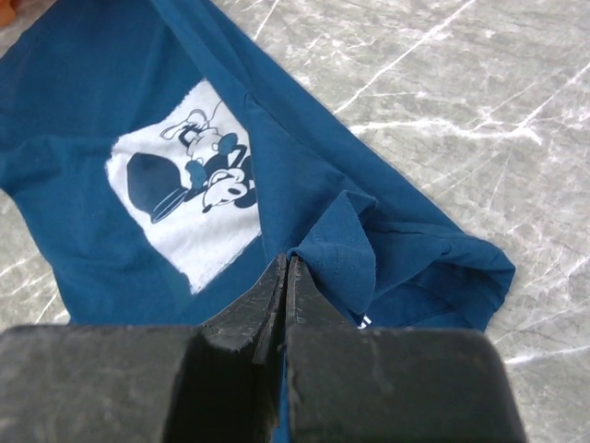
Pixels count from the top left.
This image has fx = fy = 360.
the spot at column 497, row 129 depth from viewpoint:
297 millimeters
distance from camera to the spot at column 7, row 257:
402 millimeters
closer: the spot at column 166, row 274 or the spot at column 564, row 267:
The spot at column 564, row 267
the spot at column 474, row 149 distance from lens:
298 millimeters
range to the spot at column 504, row 209:
283 millimeters
the spot at column 193, row 203 depth (from camera):
351 millimeters
Euclidean the spot at column 193, row 203–the spot at column 504, row 209:
274 millimeters
